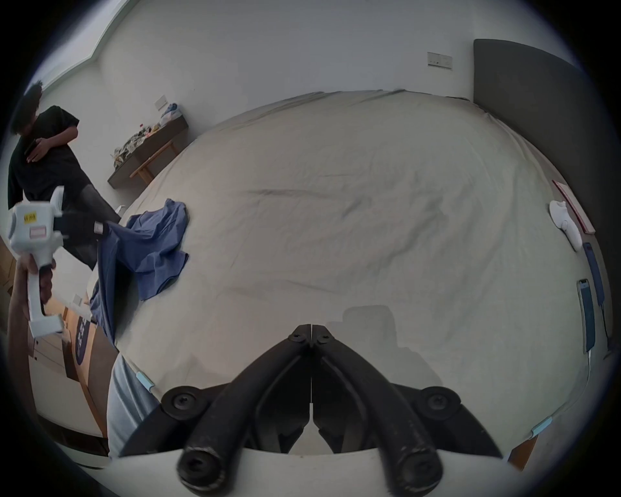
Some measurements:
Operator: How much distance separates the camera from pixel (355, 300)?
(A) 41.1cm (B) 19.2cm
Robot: (B) 19.2cm
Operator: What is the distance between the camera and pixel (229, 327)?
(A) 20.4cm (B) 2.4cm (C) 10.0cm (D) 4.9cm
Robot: (A) 20.4cm
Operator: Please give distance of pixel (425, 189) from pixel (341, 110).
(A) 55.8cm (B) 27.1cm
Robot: (A) 55.8cm
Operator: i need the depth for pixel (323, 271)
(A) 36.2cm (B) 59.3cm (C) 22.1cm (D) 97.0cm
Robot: (C) 22.1cm
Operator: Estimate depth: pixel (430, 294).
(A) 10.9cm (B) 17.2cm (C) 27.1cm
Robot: (B) 17.2cm
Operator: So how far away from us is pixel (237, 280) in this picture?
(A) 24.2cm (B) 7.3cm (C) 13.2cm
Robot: (A) 24.2cm
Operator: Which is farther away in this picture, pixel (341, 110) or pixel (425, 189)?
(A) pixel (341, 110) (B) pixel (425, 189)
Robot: (A) pixel (341, 110)
